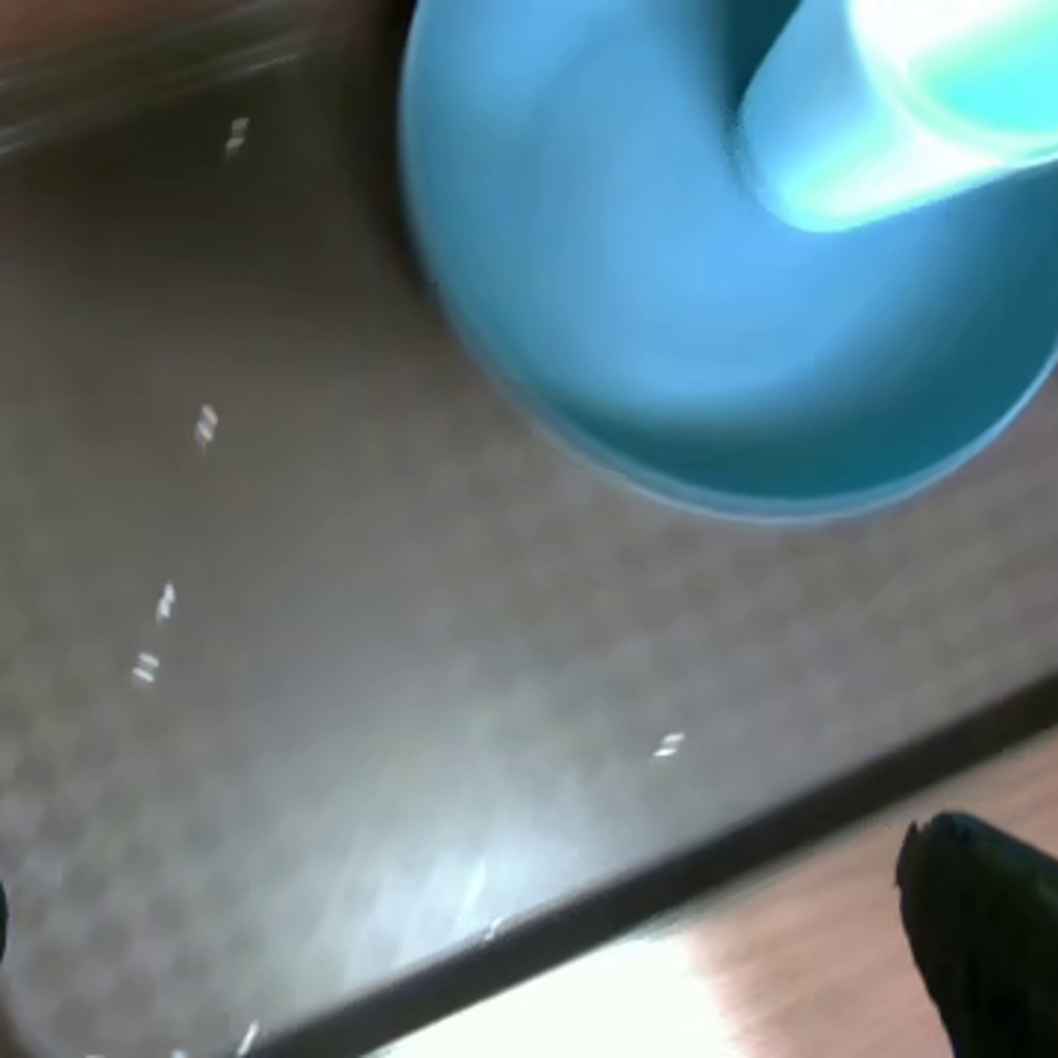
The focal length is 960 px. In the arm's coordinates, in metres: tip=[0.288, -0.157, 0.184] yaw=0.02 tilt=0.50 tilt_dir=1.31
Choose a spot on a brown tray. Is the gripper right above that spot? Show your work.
Brown tray: pixel (368, 706)
Spot straight below the gripper: (342, 657)
Gap right in the picture ~ 0.008 m
Gap up in the picture ~ -0.015 m
Picture right, in the arm's axes = (cos(yaw), sin(yaw)) = (cos(0.02), sin(0.02)) = (1.000, 0.020)
Picture up, in the arm's axes = (-sin(yaw), cos(yaw)) = (-0.020, 1.000)
Move = gap right * picture right + gap up * picture up = 0.008 * (1.000, 0.020) + (-0.015) * (-0.020, 1.000) = (0.008, -0.015) m
Goal = tip + move = (0.288, -0.157) + (0.008, -0.015) = (0.296, -0.172) m
Length of the move = sqrt(0.008**2 + (-0.015)**2) = 0.017 m
Lined up (within 0.02 m)? 0.017 < 0.02, so yes
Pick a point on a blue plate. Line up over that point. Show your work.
Blue plate: pixel (780, 368)
Spot straight below the gripper: (342, 657)
Gap right in the picture ~ 0.137 m
Gap up in the picture ~ 0.092 m
Picture right, in the arm's axes = (cos(yaw), sin(yaw)) = (cos(0.02), sin(0.02)) = (1.000, 0.020)
Picture up, in the arm's axes = (-sin(yaw), cos(yaw)) = (-0.020, 1.000)
Move = gap right * picture right + gap up * picture up = 0.137 * (1.000, 0.020) + 0.092 * (-0.020, 1.000) = (0.135, 0.095) m
Goal = tip + move = (0.288, -0.157) + (0.135, 0.095) = (0.423, -0.062) m
Length of the move = sqrt(0.135**2 + 0.095**2) = 0.165 m
Lined up already (within 0.02 m)? 0.165 >= 0.02, so no
